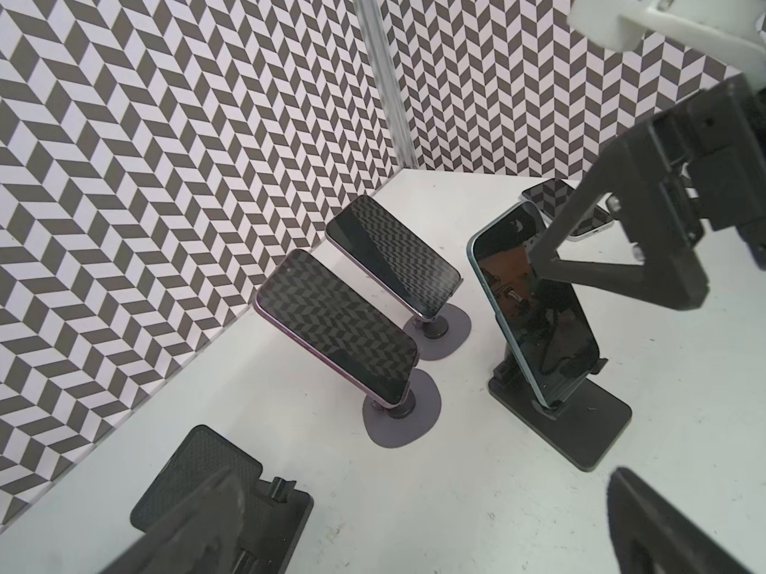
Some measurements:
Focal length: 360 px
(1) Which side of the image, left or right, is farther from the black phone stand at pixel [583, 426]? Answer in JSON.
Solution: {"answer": "left"}
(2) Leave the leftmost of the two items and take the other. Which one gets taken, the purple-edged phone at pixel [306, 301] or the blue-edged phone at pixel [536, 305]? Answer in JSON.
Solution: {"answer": "the blue-edged phone"}
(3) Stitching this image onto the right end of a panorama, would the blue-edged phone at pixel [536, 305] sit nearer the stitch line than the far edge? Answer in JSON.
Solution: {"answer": "no"}
